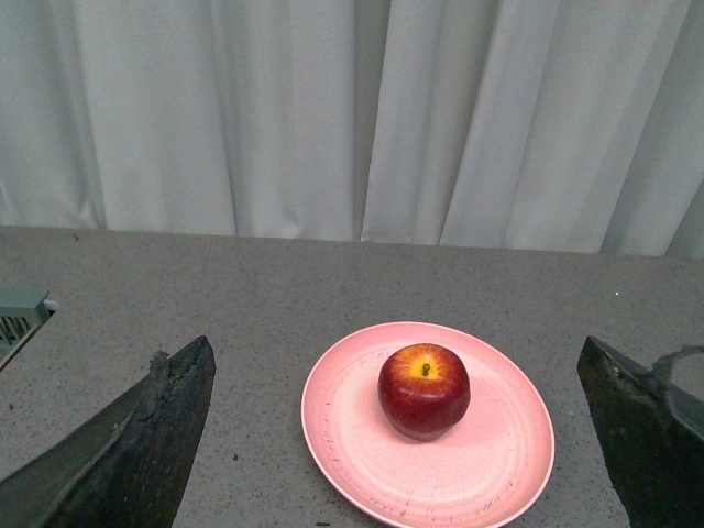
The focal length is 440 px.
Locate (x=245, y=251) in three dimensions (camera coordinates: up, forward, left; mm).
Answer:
(29, 671, 161)

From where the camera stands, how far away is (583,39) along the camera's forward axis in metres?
0.549

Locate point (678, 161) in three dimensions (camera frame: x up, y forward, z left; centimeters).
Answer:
(16.0, 63.8, -48.0)

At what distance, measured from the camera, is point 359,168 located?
0.656 metres

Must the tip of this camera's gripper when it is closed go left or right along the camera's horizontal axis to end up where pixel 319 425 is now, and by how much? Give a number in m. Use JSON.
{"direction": "left", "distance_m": 0.039}

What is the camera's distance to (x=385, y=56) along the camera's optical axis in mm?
544

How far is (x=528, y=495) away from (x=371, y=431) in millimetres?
137

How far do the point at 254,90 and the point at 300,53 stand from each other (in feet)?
0.268

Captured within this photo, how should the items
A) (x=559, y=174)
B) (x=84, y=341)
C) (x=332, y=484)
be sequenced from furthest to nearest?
(x=559, y=174)
(x=84, y=341)
(x=332, y=484)

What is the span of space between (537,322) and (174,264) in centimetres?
50.2

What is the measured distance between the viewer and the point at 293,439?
1.301ft

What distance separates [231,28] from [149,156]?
8.58 inches

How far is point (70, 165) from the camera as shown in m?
0.658

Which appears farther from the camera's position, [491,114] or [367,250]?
[367,250]

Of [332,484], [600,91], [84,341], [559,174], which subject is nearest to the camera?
[332,484]

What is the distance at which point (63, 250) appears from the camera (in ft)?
2.133

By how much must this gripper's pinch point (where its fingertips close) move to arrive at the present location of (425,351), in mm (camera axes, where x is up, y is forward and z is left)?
(-53, 286, -55)

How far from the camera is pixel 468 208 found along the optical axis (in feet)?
2.215

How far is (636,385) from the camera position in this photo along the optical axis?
81 mm

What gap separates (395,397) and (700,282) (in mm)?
585

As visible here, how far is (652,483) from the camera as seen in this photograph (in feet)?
0.256

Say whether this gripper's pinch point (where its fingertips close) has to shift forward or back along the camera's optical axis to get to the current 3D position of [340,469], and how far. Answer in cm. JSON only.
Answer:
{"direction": "forward", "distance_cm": 26.0}

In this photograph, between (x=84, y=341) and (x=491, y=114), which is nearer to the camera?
(x=84, y=341)

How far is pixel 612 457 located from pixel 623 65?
2.093ft

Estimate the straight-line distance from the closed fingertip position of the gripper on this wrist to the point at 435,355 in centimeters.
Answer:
29.3

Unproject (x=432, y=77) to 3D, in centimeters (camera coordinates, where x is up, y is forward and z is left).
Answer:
(25.5, 57.7, -10.8)
